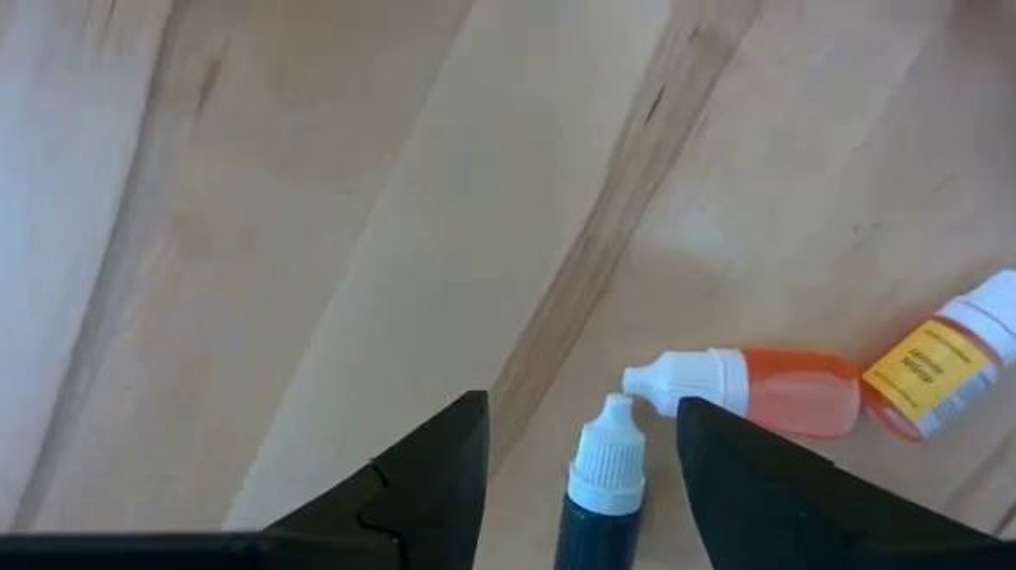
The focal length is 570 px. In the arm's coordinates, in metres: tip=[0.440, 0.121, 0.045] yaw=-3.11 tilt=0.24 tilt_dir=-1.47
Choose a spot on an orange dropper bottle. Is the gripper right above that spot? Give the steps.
Orange dropper bottle: pixel (764, 387)
Where the gripper would land: (578, 387)
Offset right in the picture ~ 0.038 m
Offset up in the picture ~ 0.003 m
Picture right, in the arm's axes = (cos(yaw), sin(yaw)) = (cos(-3.11), sin(-3.11)) = (-1.000, -0.032)
Picture up, in the arm's axes = (-sin(yaw), cos(yaw)) = (0.032, -1.000)
Move = offset right * picture right + offset up * picture up = 0.038 * (-1.000, -0.032) + 0.003 * (0.032, -1.000) = (-0.038, -0.004) m
New position = tip + move = (0.440, 0.121) + (-0.038, -0.004) = (0.402, 0.117) m
Distance to move = sqrt((-0.038)**2 + (-0.004)**2) = 0.038 m
Lined up (within 0.02 m)? 0.038 >= 0.02, so no
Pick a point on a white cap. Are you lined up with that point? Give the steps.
White cap: pixel (609, 461)
Where the gripper would land: (578, 387)
Offset right in the picture ~ 0.006 m
Offset up in the picture ~ -0.014 m
Picture right, in the arm's axes = (cos(yaw), sin(yaw)) = (cos(-3.11), sin(-3.11)) = (-1.000, -0.032)
Picture up, in the arm's axes = (-sin(yaw), cos(yaw)) = (0.032, -1.000)
Move = offset right * picture right + offset up * picture up = 0.006 * (-1.000, -0.032) + (-0.014) * (0.032, -1.000) = (-0.006, 0.014) m
New position = tip + move = (0.440, 0.121) + (-0.006, 0.014) = (0.434, 0.135) m
Distance to move = sqrt((-0.006)**2 + 0.014**2) = 0.015 m
Lined up (within 0.02 m)? 0.015 < 0.02, so yes
